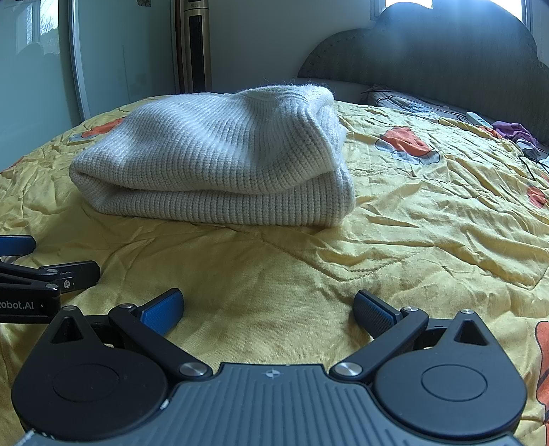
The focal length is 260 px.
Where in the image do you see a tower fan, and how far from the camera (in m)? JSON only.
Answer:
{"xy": [195, 43], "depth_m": 1.085}

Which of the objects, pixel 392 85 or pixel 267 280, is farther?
pixel 392 85

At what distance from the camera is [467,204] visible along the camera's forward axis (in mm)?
224

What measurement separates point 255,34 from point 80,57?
3.037ft

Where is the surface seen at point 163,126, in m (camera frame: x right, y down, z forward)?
(-0.093, -0.081, 0.198)

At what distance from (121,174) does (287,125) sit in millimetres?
131

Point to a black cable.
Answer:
(542,165)

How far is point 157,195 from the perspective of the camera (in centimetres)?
19.2

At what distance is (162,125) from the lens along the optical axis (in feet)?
0.658

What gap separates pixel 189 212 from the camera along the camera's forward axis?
191mm

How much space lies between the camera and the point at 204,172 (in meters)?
0.169

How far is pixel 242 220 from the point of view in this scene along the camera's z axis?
0.191 metres

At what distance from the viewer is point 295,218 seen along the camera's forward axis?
0.621 ft

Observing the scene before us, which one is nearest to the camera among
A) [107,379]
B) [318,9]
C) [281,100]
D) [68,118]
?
[107,379]

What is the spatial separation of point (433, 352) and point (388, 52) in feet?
4.956

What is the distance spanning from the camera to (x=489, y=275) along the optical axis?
149mm

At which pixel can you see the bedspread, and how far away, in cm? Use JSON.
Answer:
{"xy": [434, 224], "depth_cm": 20.6}

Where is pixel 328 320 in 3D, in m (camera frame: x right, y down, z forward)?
(0.030, 0.054, 0.136)

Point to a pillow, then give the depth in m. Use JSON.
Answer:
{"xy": [409, 103], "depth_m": 0.810}

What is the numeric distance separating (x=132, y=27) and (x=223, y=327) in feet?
4.693

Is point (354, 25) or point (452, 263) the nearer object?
point (452, 263)
